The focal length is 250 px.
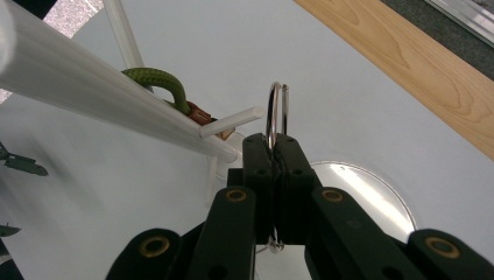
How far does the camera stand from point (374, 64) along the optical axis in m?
0.292

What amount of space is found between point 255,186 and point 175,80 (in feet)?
0.242

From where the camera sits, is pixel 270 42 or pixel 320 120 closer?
pixel 320 120

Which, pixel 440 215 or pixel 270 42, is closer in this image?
pixel 440 215

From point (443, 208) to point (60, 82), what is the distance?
0.327 m

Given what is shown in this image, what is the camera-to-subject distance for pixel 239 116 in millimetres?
145

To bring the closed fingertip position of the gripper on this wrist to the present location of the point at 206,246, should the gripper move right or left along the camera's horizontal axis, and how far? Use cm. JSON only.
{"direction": "left", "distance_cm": 1.7}

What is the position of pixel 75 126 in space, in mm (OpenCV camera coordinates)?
(-238, -18, 349)

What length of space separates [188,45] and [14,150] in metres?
0.292

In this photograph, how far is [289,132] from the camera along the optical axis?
297 millimetres

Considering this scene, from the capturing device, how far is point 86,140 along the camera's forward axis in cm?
34.3

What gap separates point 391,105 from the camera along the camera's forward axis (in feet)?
0.923

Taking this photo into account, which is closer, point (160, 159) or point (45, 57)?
point (45, 57)

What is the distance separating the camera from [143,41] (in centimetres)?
35.1

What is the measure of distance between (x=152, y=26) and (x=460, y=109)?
403 mm

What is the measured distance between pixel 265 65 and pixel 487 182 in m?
0.265

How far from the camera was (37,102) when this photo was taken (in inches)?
14.39

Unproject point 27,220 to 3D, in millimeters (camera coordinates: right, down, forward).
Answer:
(-296, 110, 340)

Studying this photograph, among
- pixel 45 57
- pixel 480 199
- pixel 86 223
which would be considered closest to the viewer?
pixel 45 57

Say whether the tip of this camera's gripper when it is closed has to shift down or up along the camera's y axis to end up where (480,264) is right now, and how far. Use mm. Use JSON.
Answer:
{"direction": "down", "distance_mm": 18}

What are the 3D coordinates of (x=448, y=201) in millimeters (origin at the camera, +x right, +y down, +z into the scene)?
(207, 64, 257)

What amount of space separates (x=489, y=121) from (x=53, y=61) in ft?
1.273

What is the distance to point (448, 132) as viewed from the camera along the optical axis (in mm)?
267

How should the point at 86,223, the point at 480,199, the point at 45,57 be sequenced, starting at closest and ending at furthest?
the point at 45,57, the point at 480,199, the point at 86,223

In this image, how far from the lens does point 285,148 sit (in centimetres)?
10.1

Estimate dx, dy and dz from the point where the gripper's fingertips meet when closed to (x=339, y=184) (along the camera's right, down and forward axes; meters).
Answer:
(0.090, 0.040, 0.157)

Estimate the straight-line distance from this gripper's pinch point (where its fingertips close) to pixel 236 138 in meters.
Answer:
0.184
